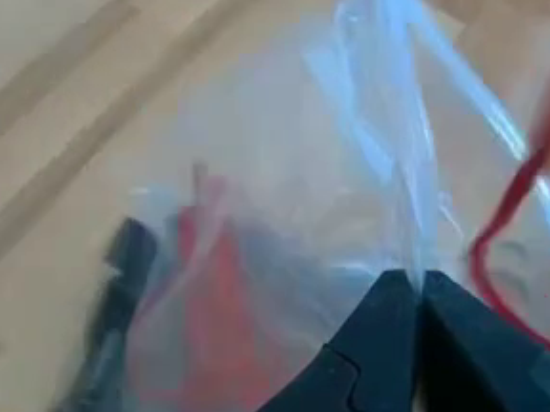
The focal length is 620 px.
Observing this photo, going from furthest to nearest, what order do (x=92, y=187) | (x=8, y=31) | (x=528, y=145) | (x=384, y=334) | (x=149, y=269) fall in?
(x=528, y=145) > (x=8, y=31) > (x=92, y=187) > (x=149, y=269) > (x=384, y=334)

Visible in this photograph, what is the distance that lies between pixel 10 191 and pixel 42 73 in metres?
0.07

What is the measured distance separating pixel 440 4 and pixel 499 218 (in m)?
0.15

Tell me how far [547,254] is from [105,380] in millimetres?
229

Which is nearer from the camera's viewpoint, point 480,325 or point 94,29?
point 480,325

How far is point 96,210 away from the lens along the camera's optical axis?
295 millimetres

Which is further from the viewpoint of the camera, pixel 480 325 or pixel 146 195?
pixel 146 195

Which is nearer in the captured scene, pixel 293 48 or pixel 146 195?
pixel 146 195

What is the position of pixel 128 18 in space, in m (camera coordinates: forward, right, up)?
(0.342, -0.079, 0.102)

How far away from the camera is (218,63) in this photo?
0.34 meters

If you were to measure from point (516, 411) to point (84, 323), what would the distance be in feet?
0.80

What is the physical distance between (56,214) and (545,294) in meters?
0.24

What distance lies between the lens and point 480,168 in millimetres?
341

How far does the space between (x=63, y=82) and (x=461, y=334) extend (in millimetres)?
287

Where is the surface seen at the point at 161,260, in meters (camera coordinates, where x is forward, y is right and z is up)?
(0.281, -0.050, -0.024)

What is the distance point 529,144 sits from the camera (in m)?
0.35

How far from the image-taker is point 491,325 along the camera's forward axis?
0.252 ft

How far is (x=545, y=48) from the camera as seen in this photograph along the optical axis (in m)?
0.39

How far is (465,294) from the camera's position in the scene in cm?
8.9

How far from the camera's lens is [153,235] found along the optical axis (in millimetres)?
289

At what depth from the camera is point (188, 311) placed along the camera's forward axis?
0.27 meters

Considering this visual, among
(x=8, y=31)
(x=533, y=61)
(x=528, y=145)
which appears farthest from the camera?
(x=533, y=61)

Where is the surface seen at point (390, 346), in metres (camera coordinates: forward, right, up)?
(0.073, 0.014, -0.017)
